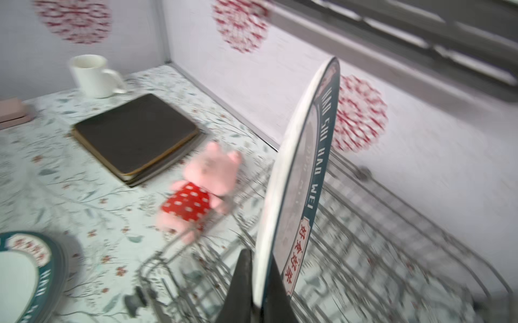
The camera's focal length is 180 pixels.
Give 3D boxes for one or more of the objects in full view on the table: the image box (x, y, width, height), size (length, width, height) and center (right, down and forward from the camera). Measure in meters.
- pink pig plush toy: [157, 142, 84, 101]; [0.190, 0.110, 0.087]; [-0.117, 0.058, 0.380] m

